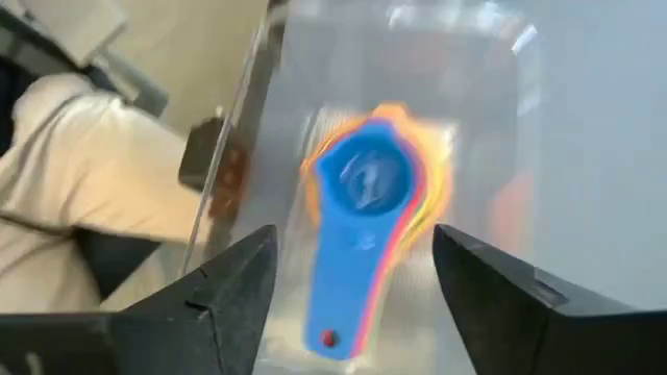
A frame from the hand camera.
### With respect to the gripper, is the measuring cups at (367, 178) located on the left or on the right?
right

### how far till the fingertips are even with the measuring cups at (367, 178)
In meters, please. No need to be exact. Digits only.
0.09

